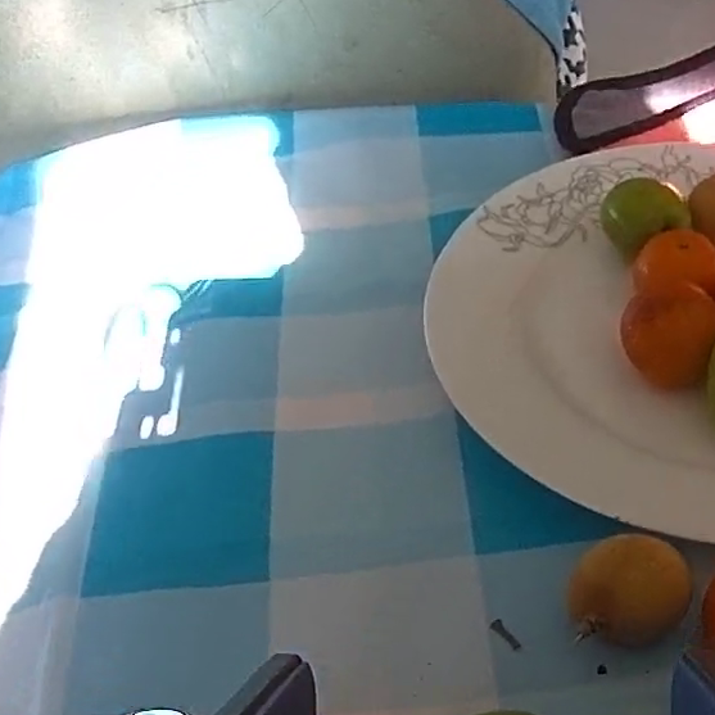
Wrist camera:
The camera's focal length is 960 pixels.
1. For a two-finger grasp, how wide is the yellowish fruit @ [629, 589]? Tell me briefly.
Approximately 1.2 inches.
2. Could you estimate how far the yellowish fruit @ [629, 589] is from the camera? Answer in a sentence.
Its depth is about 8.8 inches.
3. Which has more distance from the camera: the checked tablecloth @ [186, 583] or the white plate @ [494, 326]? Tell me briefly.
Looks like the white plate.
